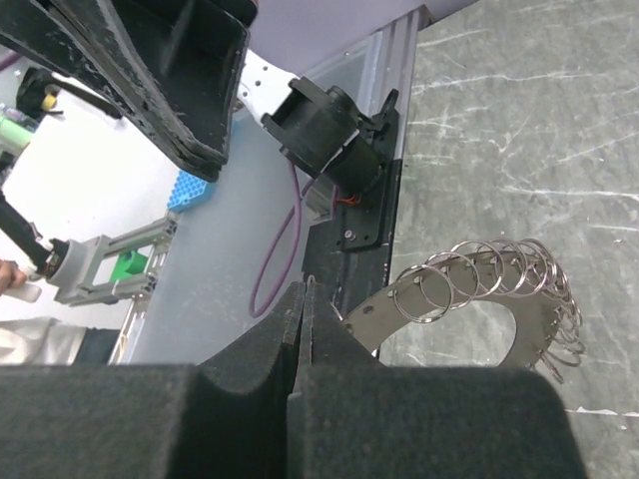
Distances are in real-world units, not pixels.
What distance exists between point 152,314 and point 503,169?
2.012ft

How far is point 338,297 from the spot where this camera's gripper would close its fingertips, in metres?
0.336

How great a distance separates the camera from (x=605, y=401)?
0.285 metres

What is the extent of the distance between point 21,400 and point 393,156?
522 millimetres

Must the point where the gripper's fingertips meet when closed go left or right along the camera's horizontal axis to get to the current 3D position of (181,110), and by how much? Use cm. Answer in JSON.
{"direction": "left", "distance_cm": 3.7}

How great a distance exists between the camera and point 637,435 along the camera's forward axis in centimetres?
26.7

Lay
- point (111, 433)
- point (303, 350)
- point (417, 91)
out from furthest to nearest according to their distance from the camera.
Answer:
point (417, 91) > point (303, 350) > point (111, 433)

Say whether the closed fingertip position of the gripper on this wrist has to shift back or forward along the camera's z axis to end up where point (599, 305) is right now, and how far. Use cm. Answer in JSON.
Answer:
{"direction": "forward", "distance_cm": 16.3}

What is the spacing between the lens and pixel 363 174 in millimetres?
496

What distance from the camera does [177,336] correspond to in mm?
668

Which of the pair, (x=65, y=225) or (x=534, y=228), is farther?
(x=65, y=225)

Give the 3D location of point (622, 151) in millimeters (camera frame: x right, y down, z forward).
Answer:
(250, -73, 352)

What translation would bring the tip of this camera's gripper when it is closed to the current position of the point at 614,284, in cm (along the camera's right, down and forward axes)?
(22.0, 1.5, 16.3)

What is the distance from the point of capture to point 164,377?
3.3 centimetres

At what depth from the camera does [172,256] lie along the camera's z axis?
2.647 ft

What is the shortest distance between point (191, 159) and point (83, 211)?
2.566 m

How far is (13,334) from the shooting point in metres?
0.959

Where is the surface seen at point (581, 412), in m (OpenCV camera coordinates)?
(0.179, 0.118, 0.291)

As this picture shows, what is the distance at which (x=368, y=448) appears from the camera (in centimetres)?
2.9

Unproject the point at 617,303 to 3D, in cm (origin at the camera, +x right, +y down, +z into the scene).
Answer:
(21.3, 4.6, 30.5)

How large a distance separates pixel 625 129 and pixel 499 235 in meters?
0.133

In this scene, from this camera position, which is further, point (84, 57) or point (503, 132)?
point (503, 132)

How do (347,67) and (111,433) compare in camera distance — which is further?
(347,67)

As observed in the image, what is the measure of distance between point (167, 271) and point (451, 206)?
0.548m

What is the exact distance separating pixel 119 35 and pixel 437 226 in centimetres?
36.4

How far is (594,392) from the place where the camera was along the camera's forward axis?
0.956ft

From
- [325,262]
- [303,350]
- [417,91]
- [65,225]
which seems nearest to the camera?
[303,350]
